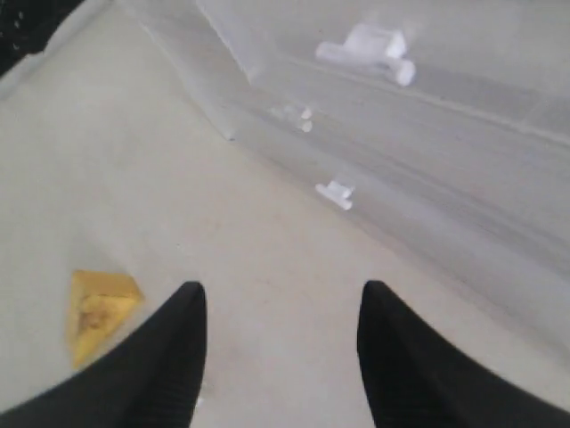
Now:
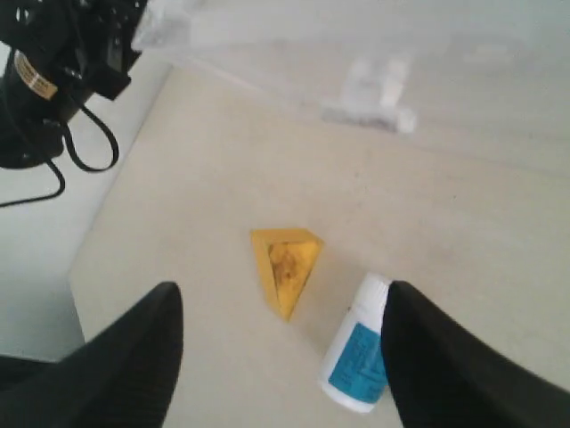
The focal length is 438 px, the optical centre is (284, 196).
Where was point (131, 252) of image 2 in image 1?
out of view
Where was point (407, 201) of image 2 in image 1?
[227, 289]
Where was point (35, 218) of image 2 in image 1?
out of view
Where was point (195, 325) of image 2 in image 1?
out of view
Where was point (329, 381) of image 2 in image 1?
out of view
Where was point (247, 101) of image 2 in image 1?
[124, 116]
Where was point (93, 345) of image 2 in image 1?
on the gripper
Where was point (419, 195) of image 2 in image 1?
[237, 288]
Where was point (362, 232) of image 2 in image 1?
hidden
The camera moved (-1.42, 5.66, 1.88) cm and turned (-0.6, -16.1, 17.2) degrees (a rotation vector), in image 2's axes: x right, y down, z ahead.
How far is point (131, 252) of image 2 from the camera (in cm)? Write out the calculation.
In image 1: out of view, so can't triangulate
Estimated depth: about 67.6 cm
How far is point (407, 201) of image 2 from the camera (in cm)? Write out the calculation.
In image 1: (227, 289)
Lens distortion: small
With the camera's turn undone = (227, 289) rotated by (0.6, 16.1, -17.2) degrees = (379, 280)
Parallax in y = 280 - 201 = 79 px
Pixels from centre = 280 - 196 = 84 px
Depth = (focal length * move down - pixels from centre * move ahead) / parallax = (438 * 5.66 - 84 * 1.88) / 79 = (2479.08 - 157.92) / 79 = 2321.16 / 79 = 29.4 cm
